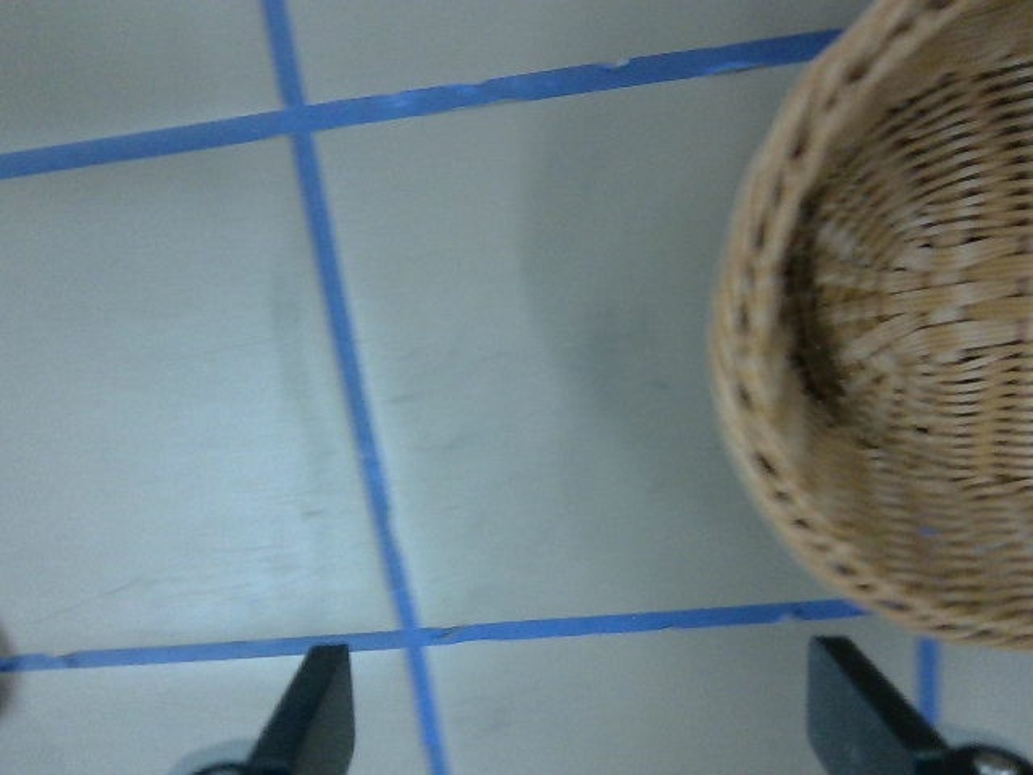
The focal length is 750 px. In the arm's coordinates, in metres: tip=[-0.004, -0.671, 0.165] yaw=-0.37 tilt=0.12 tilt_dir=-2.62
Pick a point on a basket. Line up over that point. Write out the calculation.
Basket: pixel (874, 330)
Spot straight below the gripper: (576, 442)
Gap right in the picture ≈ 0.116 m
Gap up in the picture ≈ 0.049 m
Picture right, in the arm's axes = (cos(yaw), sin(yaw)) = (cos(-0.37), sin(-0.37)) = (0.932, -0.362)
Picture up, in the arm's axes = (-sin(yaw), cos(yaw)) = (0.362, 0.932)
Move = gap right × picture right + gap up × picture up = 0.116 × (0.932, -0.362) + 0.049 × (0.362, 0.932) = (0.126, 0.004) m
New position = tip + move = (-0.004, -0.671) + (0.126, 0.004) = (0.122, -0.667) m
Distance to move = √(0.126² + 0.004²) = 0.126 m
Lined up before moving (within 0.02 m)? 0.126 ≥ 0.02, so no
